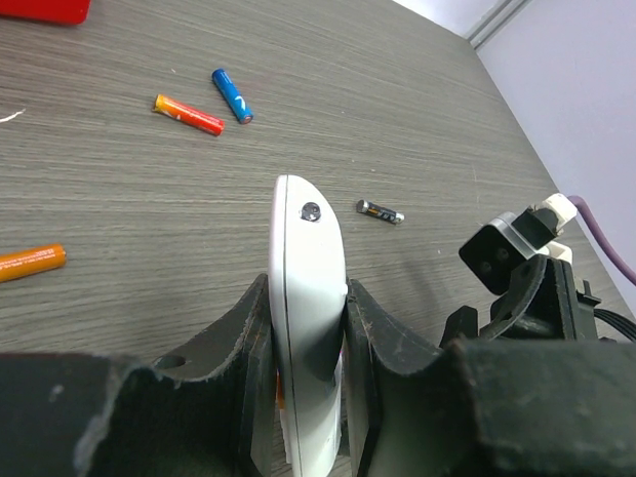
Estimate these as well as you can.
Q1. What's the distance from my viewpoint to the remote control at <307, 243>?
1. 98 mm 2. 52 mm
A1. 1.

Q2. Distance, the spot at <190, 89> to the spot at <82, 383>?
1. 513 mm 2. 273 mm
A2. 2.

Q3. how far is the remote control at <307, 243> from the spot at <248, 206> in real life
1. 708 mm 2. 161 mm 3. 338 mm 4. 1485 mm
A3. 2.

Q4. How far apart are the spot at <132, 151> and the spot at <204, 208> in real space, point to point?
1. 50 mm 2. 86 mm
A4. 1.

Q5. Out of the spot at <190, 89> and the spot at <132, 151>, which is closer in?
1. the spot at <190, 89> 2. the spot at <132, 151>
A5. 2.

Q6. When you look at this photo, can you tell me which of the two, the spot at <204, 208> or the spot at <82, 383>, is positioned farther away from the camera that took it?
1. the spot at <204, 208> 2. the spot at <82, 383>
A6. 1.

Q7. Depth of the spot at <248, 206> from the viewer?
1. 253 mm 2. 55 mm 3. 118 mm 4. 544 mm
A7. 1.

